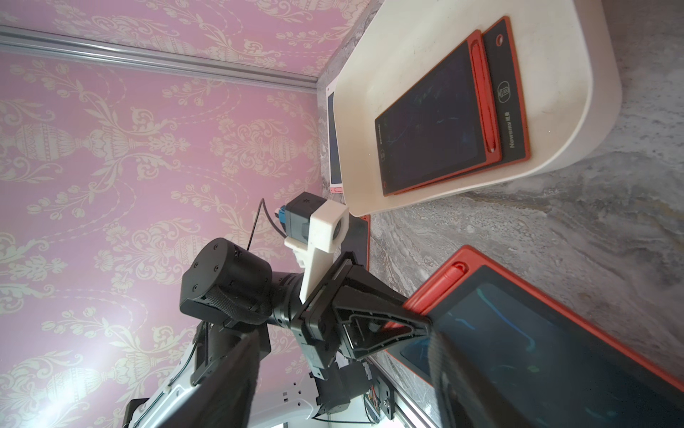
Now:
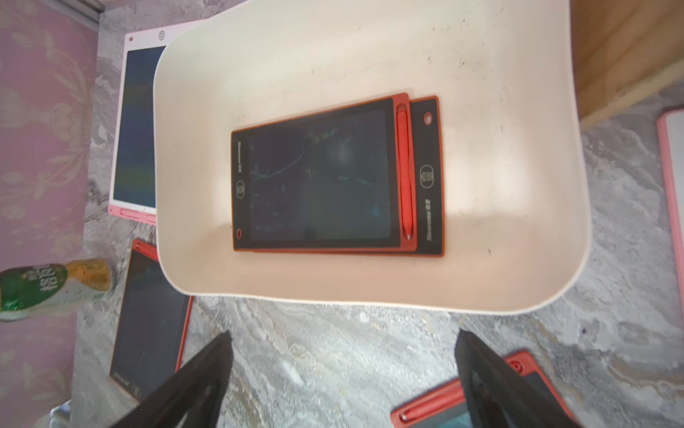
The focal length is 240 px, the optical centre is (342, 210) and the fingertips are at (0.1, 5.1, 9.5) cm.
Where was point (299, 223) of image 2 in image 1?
[416, 166]
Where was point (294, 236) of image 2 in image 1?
[415, 176]
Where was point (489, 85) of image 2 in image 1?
out of view
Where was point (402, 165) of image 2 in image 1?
[480, 91]
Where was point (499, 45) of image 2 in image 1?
out of view
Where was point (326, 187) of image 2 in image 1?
[429, 133]
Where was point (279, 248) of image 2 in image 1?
[407, 187]
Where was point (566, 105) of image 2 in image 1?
out of view
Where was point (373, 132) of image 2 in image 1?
[456, 75]
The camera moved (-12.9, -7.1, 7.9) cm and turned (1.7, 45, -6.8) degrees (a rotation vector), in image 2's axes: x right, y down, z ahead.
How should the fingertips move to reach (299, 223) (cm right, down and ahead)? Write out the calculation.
Same point in image 1: (416, 166)
Lens distortion: small
With the camera's turn undone = (416, 166) rotated by (-1.7, -45, 6.8) degrees = (221, 168)
Disparity in x = 221 - 299 = -78 px
Pixels from centre = 221 - 342 = -121 px
Depth = (focal length * move right - pixels from centre * move ahead) / disparity = (240 * (-12.9) - (-121) * 7.9) / (-78) = (-3096 - (-955.9)) / (-78) = -2140.1 / (-78) = 27.4 cm
Right of the camera = (x - centre x) * depth / focal length = (299 - 342) * 27.4 / 240 = -4.9 cm
Down from the camera = (y - centre y) * depth / focal length = (223 - 210) * 27.4 / 240 = 1.5 cm
From the fingertips = (right, down, depth) - fingertips = (-4.9, 1.5, 27.4) - (0.1, 5.1, 9.5) = (-5.0, -3.6, 17.9) cm
Between the fingers? no
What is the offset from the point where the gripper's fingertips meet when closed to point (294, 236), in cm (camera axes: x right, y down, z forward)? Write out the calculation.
Same point in image 1: (415, 176)
Lens distortion: small
With the camera's turn undone = (415, 176) rotated by (-1.7, -45, 6.8) degrees = (218, 178)
Disparity in x = 218 - 294 = -76 px
Pixels from centre = 218 - 342 = -124 px
Depth = (focal length * move right - pixels from centre * move ahead) / disparity = (240 * (-12.9) - (-124) * 7.9) / (-76) = (-3096 - (-979.6)) / (-76) = -2116.4 / (-76) = 27.8 cm
Right of the camera ~ -5.6 cm
Down from the camera ~ 2.8 cm
From the fingertips = (right, down, depth) - fingertips = (-5.6, 2.8, 27.8) - (0.1, 5.1, 9.5) = (-5.7, -2.3, 18.3) cm
Between the fingers? no
